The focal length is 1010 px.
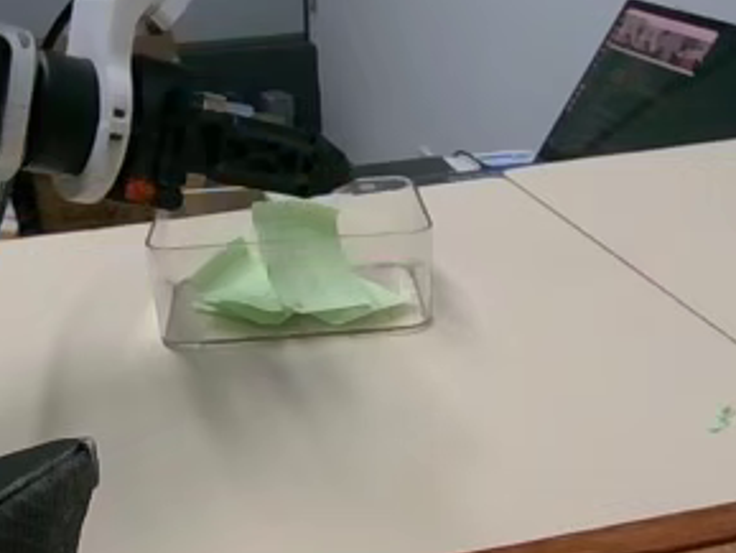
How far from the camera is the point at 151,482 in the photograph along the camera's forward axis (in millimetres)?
446

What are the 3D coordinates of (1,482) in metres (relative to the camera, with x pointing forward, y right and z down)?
(0.081, -0.031, 0.017)

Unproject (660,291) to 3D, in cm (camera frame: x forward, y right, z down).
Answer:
(64.8, 18.6, 1.0)

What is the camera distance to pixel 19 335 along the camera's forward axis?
23.17 inches

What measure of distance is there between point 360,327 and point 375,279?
0.149 ft

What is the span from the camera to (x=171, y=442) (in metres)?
0.48

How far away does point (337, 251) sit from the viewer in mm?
638

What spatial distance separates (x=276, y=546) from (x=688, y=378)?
25.6cm

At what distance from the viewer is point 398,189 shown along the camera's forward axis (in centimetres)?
69.4

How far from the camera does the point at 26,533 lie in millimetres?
79

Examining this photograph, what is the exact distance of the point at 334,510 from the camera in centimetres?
42.8

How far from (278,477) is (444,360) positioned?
14.5 centimetres

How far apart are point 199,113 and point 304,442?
6.38 inches

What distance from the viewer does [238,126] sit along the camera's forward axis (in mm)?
474

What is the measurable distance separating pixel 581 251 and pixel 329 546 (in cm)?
36.9

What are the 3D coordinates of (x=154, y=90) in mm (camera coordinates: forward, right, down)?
(450, -95, -82)

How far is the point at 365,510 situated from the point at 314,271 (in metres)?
0.23

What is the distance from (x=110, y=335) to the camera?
0.59 m
